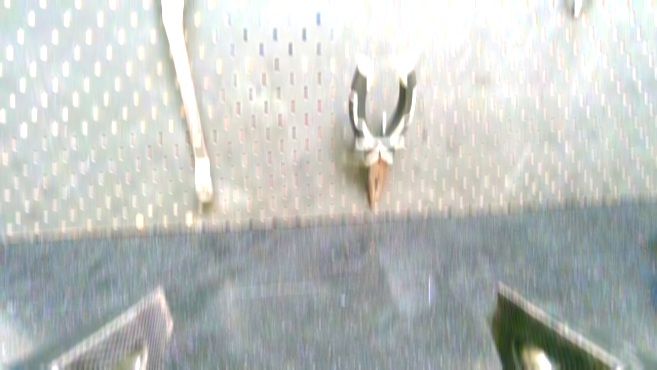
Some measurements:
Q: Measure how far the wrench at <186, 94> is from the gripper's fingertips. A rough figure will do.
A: 266 mm.
